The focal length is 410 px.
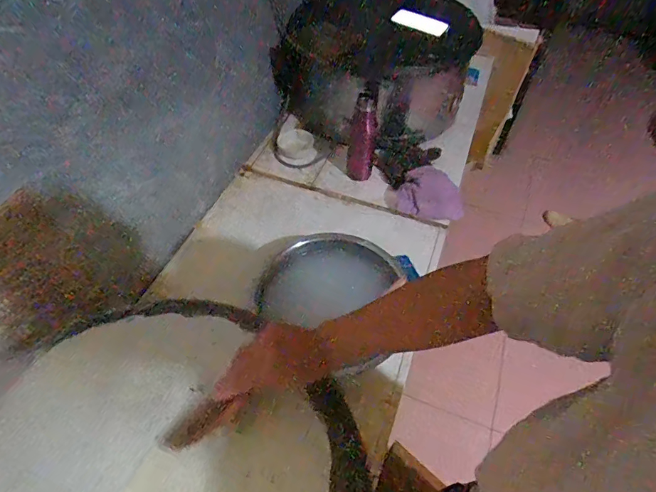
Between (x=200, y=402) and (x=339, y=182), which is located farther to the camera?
(x=339, y=182)

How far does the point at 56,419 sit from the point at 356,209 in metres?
0.77

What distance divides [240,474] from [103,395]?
214 millimetres

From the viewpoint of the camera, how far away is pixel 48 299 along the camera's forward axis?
57.4 cm

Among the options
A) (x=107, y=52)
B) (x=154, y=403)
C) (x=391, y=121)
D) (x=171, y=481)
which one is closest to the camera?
(x=171, y=481)

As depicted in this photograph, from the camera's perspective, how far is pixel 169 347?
1.836 feet

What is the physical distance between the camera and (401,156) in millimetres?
1116

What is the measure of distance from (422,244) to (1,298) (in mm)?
871

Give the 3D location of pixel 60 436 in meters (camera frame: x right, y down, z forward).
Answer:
(-0.333, 0.238, 0.507)

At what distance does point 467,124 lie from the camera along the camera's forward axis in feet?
3.33

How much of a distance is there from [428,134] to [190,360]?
815 mm

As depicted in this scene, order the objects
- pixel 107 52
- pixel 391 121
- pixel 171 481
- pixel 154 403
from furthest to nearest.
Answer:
pixel 391 121 → pixel 107 52 → pixel 154 403 → pixel 171 481

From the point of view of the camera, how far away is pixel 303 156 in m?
1.11

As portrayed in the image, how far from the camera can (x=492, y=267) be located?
1.178ft

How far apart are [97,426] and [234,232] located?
61.3 centimetres

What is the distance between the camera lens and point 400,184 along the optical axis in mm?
1009

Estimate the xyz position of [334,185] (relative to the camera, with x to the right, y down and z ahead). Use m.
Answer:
(0.016, -0.159, 1.077)

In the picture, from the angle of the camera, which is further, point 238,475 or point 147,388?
point 147,388

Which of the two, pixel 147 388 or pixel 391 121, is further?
pixel 391 121

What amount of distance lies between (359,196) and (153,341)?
2.118 ft

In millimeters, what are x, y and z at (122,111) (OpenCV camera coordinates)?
(-421, -276, 833)

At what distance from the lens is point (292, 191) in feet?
3.60

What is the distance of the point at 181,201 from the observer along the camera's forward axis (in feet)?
3.23
